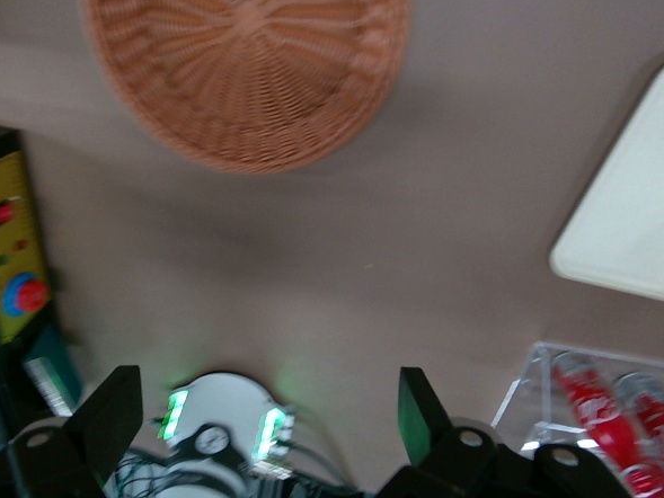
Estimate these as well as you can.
How far forward must the end effector still travel before its fingertips draw even with the basket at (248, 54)? (Unit: millimeters)
312 millimeters
Does the robot need to move its hand up or down, as its camera sees things, to point at the basket?
up
lateral delta fingertips to the basket
(Unit: millimeters)
left 44 millimeters
